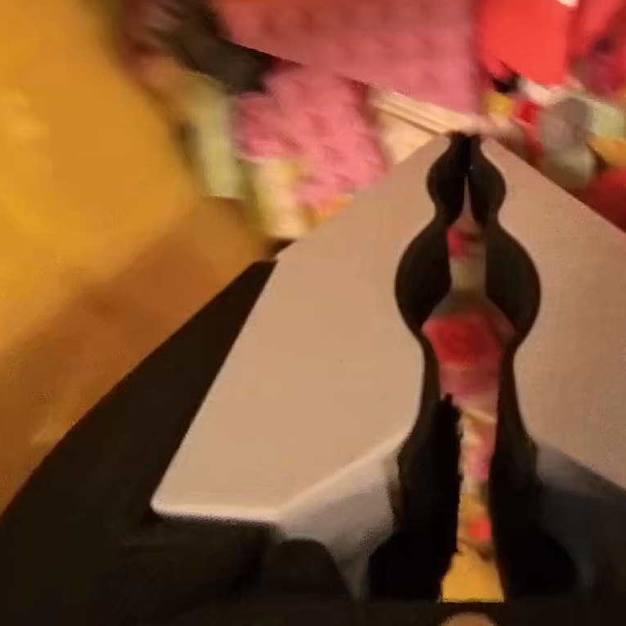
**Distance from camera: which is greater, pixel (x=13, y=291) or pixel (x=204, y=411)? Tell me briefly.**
Looks like pixel (x=13, y=291).

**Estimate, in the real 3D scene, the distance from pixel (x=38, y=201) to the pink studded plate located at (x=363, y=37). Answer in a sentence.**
I'd say 6.5cm.

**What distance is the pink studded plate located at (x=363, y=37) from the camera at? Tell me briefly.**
12.6cm or so.

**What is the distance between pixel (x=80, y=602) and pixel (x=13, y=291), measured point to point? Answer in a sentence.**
I get 6.7cm.

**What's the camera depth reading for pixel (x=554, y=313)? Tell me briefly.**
Somewhere near 8.3cm.

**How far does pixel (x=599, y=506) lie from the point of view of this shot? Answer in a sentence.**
Pixel (x=599, y=506) sits about 6.6cm away.

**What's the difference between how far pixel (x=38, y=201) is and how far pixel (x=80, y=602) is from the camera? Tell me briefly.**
by 5.9cm

